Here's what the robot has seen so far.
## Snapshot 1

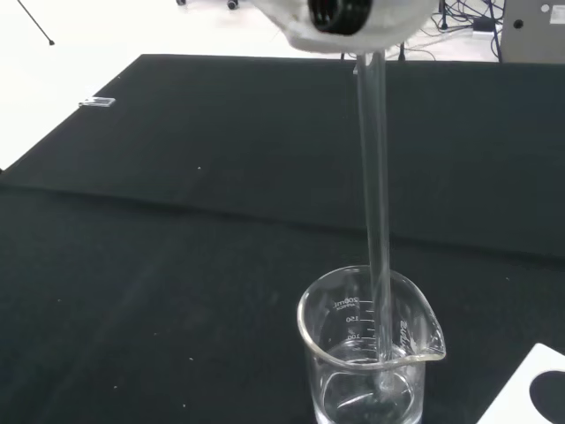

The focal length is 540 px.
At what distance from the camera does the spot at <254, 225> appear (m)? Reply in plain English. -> The distance from the camera to the spot at <254, 225> is 0.493m.
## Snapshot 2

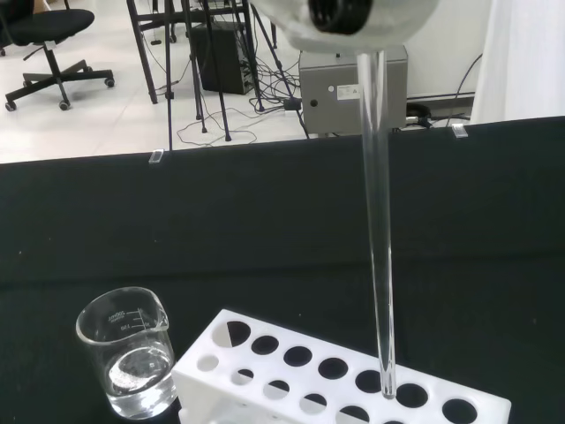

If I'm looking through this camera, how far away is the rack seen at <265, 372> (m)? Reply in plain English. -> The distance between the lens and the rack seen at <265, 372> is 0.393m.
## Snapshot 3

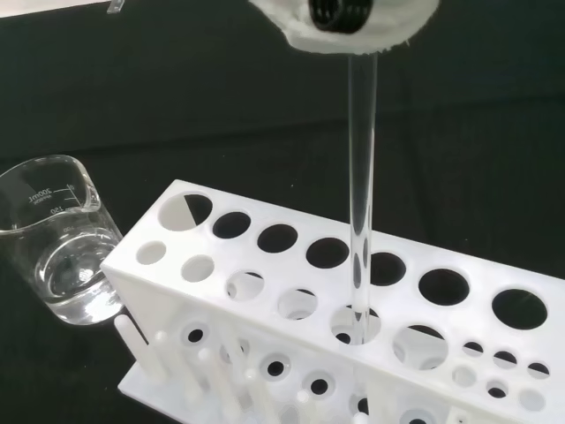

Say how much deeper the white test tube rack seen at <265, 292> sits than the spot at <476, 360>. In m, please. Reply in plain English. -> The camera's distance to the white test tube rack seen at <265, 292> is greater than its distance to the spot at <476, 360> by 0.039m.
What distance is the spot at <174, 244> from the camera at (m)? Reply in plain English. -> The spot at <174, 244> is at a depth of 0.288m.
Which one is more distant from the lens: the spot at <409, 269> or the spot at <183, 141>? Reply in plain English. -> Measured from the camera, the farther of the spot at <409, 269> and the spot at <183, 141> is the spot at <183, 141>.
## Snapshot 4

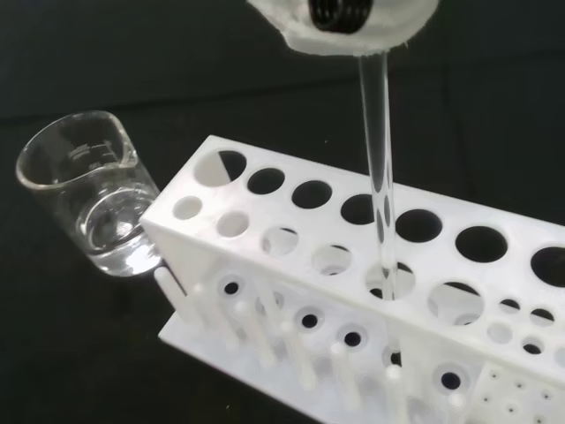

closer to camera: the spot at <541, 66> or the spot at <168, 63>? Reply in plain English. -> The spot at <541, 66> and the spot at <168, 63> differ in depth, and the closer of them is the spot at <541, 66>.
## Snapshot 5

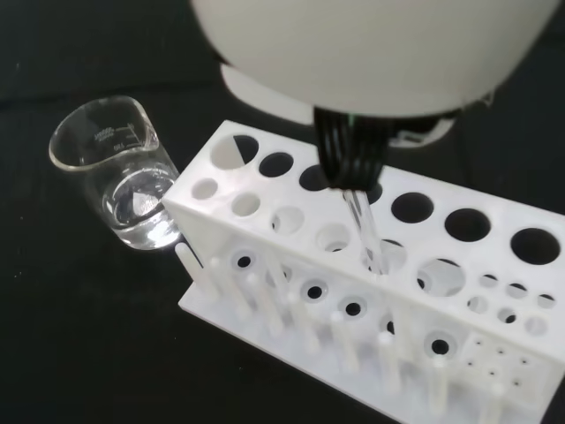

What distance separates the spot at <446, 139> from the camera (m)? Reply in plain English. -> The camera sees the spot at <446, 139> at a depth of 0.423m.
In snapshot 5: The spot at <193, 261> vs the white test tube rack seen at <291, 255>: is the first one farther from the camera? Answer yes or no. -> Yes
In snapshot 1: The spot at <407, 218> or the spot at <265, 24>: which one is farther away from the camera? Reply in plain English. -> From the camera's viewpoint, the farther of the spot at <407, 218> and the spot at <265, 24> is the spot at <265, 24>.
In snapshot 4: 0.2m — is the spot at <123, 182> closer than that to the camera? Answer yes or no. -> No
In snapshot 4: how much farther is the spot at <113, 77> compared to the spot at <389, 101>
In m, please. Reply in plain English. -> The depth gap between the spot at <389, 101> and the farther spot at <113, 77> is 0.094m.
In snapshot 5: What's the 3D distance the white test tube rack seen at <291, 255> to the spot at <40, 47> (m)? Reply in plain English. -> From the white test tube rack seen at <291, 255> to the spot at <40, 47> it is 0.500m.
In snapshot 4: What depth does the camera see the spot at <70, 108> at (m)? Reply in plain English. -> The image puts the spot at <70, 108> at a depth of 0.534m.
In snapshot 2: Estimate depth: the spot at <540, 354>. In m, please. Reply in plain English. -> The estimated depth of the spot at <540, 354> from the camera is 0.498m.
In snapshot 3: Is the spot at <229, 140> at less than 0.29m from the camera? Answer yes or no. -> No
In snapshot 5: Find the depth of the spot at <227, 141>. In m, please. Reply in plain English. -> The spot at <227, 141> has a depth from the camera of 0.351m.
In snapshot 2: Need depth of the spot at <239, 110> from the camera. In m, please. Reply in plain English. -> The spot at <239, 110> lies at roughly 2.960m from the camera.
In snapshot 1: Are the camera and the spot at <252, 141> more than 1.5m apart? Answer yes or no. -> No
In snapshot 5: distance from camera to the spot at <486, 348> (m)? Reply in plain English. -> As far as I can tell, the spot at <486, 348> is 0.305m from the camera.
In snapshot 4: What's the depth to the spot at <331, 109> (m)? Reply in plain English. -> The image puts the spot at <331, 109> at a depth of 0.458m.
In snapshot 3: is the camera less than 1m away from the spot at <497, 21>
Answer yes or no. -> Yes
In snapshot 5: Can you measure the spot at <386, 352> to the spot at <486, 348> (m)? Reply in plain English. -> Taking depth into account, the spot at <386, 352> and the spot at <486, 348> are 0.074m apart.
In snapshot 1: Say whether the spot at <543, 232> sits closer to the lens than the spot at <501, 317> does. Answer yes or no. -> No
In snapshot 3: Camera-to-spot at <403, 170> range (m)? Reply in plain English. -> The spot at <403, 170> is at a depth of 0.432m.
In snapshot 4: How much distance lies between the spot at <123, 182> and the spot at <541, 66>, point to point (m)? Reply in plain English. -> Taking depth into account, the spot at <123, 182> and the spot at <541, 66> are 0.342m apart.
